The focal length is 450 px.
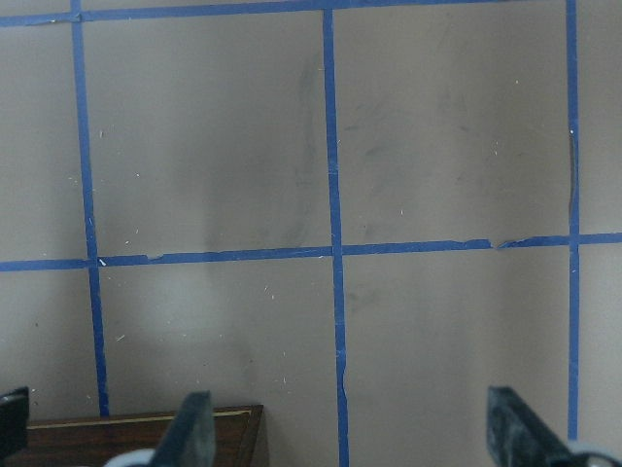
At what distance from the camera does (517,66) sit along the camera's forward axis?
0.436 metres

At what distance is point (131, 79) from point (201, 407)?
0.389 meters

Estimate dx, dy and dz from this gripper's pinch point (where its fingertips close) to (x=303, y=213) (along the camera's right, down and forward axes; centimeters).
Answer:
(-2.1, -7.9, 28.7)

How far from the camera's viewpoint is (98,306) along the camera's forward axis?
0.453 m

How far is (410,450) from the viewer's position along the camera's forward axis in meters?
0.466

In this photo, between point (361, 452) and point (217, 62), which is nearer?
point (217, 62)

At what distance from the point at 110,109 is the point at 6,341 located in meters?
0.257

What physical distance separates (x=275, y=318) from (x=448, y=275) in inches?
7.04

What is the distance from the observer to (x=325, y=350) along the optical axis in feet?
1.502

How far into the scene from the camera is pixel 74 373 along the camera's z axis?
0.458 metres

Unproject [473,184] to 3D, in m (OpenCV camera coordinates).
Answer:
(0.159, -0.050, 0.445)

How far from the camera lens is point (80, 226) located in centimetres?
44.7

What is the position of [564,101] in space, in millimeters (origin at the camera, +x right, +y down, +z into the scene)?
(246, -130, 439)

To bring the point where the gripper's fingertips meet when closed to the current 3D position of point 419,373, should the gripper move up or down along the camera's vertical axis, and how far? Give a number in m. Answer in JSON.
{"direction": "down", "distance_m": 0.083}

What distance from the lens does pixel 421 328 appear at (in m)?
0.456

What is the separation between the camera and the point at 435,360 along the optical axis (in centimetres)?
45.9

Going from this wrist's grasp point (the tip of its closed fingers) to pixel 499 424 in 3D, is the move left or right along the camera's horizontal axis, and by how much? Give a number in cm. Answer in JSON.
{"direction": "right", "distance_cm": 4.4}

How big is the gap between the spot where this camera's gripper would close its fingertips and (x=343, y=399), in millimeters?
322

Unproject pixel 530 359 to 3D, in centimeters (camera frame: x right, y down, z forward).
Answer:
(22.2, 12.7, 45.9)

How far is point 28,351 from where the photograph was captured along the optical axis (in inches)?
17.95

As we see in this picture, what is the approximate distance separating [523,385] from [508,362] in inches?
1.15

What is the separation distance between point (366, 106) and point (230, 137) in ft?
0.446

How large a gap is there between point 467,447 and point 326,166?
32.3 centimetres
